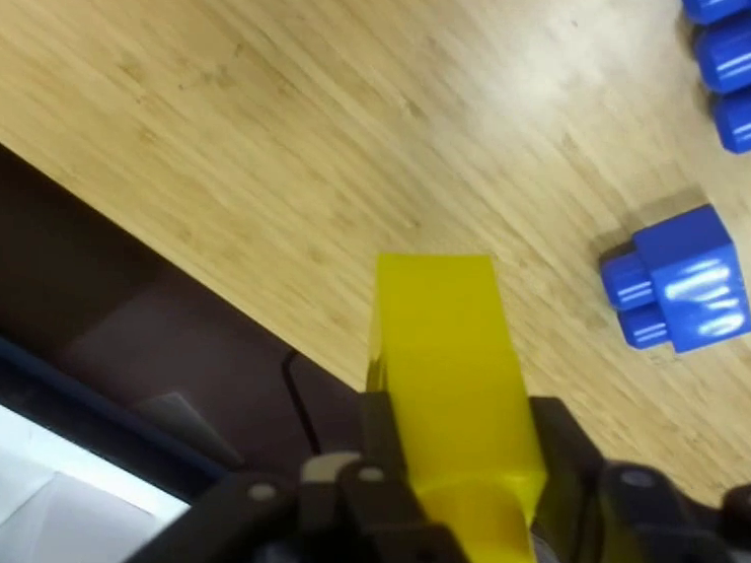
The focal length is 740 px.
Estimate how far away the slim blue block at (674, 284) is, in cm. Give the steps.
Physical span ≈ 6.6 cm
Edges: (655, 225), (696, 348)
Apparent span = √((696 - 655)² + (348 - 225)²) = 130 px
Distance from the camera = focal length × physical span / apparent span = 740 × 6.6 / 130 = 37.6 cm
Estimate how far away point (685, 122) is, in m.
0.325
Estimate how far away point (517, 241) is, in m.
0.375
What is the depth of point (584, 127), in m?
0.329
